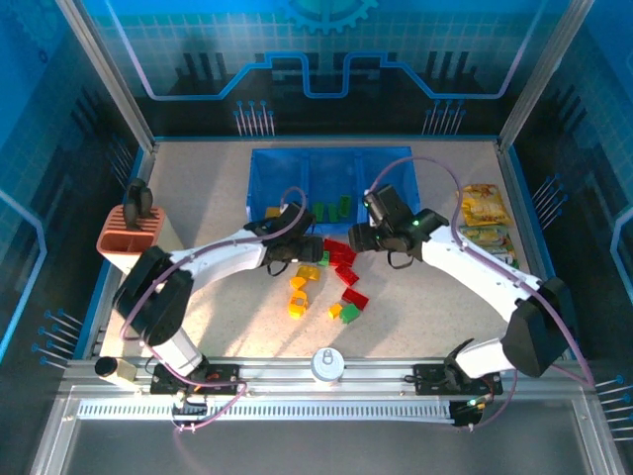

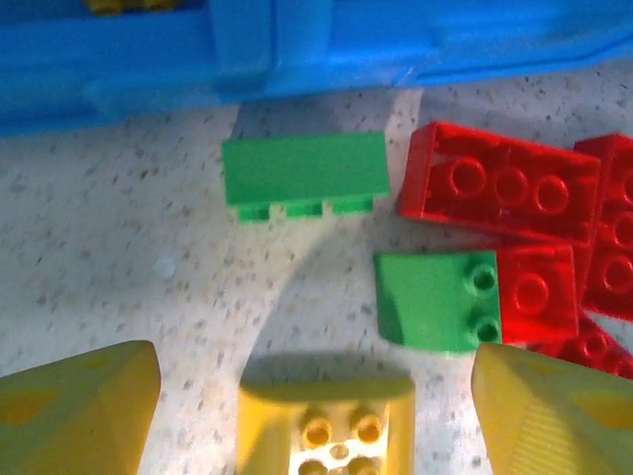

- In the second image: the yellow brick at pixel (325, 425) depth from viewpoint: 131 mm
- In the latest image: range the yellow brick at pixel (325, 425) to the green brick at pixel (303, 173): 77 mm
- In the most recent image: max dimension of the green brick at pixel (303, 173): 47 mm
